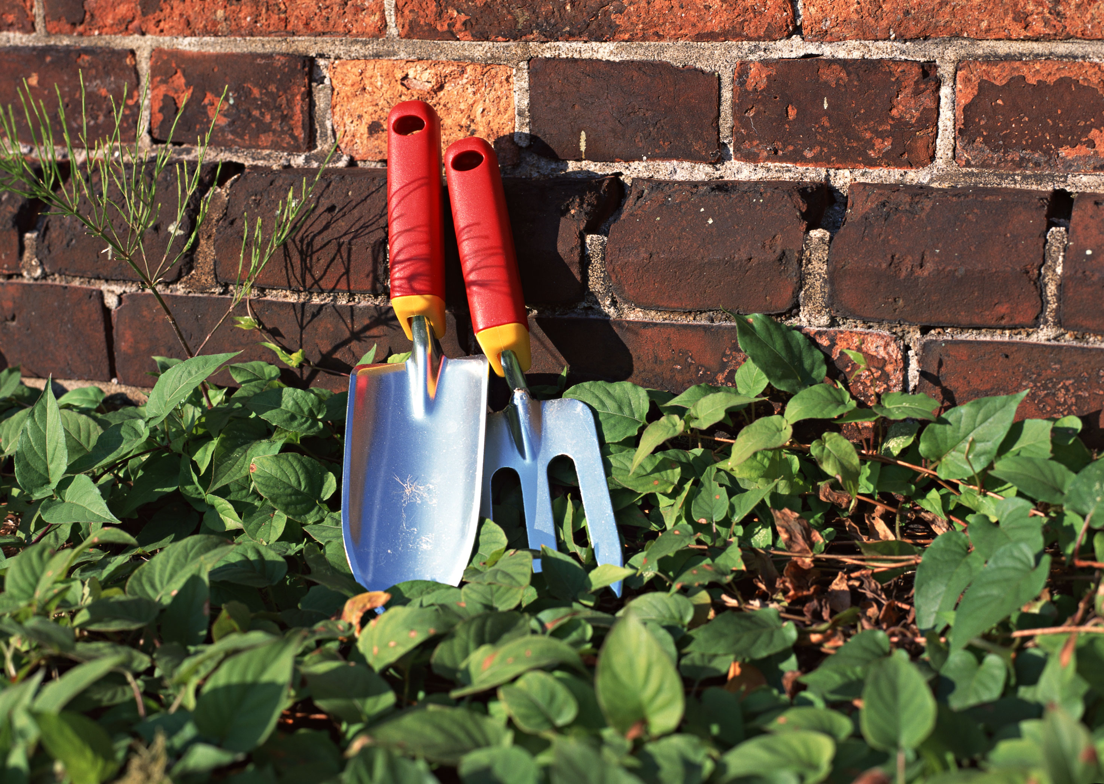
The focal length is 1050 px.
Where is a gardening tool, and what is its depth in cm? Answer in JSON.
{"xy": [414, 395], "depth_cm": 62.3}
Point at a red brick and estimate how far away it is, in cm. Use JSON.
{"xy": [688, 353], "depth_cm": 62.2}
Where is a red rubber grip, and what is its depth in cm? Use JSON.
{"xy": [414, 200], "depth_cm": 60.1}
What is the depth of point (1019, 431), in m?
0.544
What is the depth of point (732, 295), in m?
0.605
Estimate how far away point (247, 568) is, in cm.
54.2
